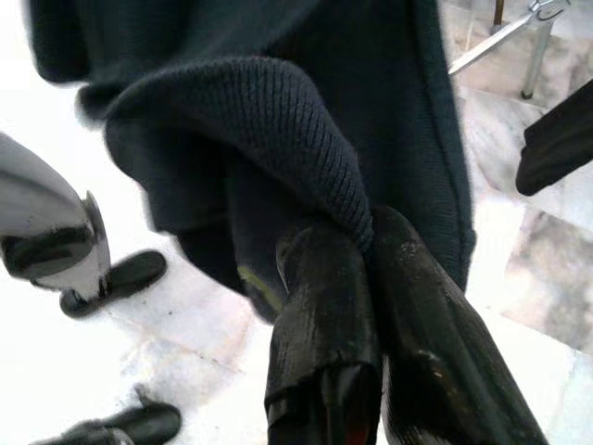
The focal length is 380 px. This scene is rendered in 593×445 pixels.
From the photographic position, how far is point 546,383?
838 mm

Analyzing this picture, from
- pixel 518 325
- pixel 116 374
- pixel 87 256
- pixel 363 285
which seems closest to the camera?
pixel 363 285

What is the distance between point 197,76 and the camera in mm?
73

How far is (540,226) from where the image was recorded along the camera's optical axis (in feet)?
3.103

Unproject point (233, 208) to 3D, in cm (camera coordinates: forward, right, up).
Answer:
(11.2, -2.0, 0.3)

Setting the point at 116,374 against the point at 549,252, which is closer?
the point at 116,374

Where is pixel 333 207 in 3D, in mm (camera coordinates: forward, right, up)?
(75, 7, 2)

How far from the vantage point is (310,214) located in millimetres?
79

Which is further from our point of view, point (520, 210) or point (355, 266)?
point (520, 210)

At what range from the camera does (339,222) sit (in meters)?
0.075

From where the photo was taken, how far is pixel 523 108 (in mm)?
1041

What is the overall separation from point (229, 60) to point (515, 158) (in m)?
1.099

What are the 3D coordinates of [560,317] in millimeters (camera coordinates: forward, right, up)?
(888, 624, -238)

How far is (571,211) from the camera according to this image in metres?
0.979

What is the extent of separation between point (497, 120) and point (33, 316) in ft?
3.795

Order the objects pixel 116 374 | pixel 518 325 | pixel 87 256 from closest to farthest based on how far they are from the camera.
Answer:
1. pixel 87 256
2. pixel 116 374
3. pixel 518 325

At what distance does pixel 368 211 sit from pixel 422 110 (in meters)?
0.040

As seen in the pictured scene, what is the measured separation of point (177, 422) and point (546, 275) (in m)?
0.887

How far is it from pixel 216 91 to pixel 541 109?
1239 millimetres

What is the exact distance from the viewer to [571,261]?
0.937m

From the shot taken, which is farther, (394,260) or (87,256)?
(87,256)

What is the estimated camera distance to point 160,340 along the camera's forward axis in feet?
2.215
